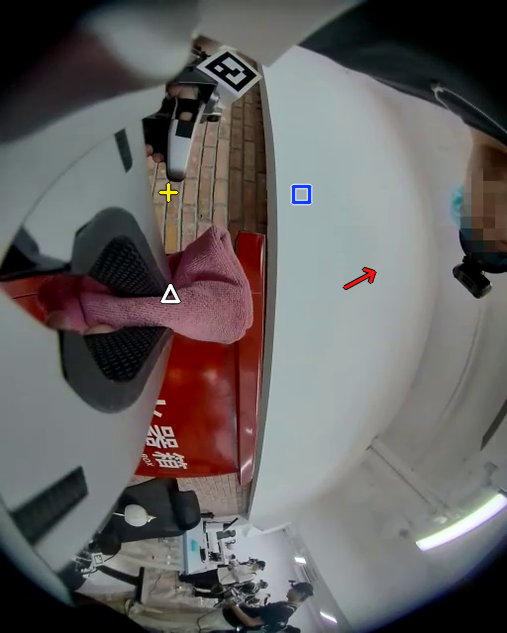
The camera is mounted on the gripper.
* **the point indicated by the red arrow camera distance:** 539 millimetres
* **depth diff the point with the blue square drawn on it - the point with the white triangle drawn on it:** 308 millimetres
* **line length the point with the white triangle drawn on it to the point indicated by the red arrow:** 767 millimetres
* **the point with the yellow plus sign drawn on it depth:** 434 millimetres
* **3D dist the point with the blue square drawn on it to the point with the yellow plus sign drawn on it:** 486 millimetres
